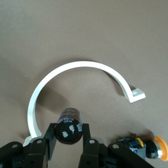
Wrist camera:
For this photo, is pixel (45, 70) or the small near-black cylindrical capacitor at (69, 126) closer to the camera?
1) the small near-black cylindrical capacitor at (69, 126)
2) pixel (45, 70)
1) the small near-black cylindrical capacitor at (69, 126)
How far back from the lens is pixel (15, 32)?
1) 7.1 inches
2) 5.0 inches
1) 7.1 inches
What's the depth to pixel (109, 127)?
1) 9.1 inches
2) 14.2 inches
3) 22.2 inches
4) 5.8 inches
1) 9.1 inches
Tell me if pixel (124, 123) is beyond 5 inches from the camera.
1) No
2) Yes
2) Yes
